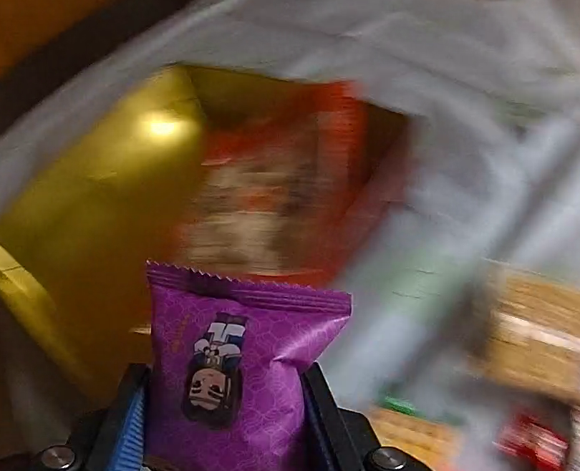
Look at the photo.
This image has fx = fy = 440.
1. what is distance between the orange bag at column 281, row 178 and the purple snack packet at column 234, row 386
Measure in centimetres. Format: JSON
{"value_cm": 20.9}
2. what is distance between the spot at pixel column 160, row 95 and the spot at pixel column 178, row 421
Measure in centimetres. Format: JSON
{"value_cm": 39.1}
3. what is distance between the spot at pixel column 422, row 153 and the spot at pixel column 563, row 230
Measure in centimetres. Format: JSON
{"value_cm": 12.2}
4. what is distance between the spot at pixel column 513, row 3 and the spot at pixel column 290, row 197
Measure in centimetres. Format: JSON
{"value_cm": 42.7}
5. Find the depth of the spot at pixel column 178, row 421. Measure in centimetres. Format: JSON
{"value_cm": 9.1}
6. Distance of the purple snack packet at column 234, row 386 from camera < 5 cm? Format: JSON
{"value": false}
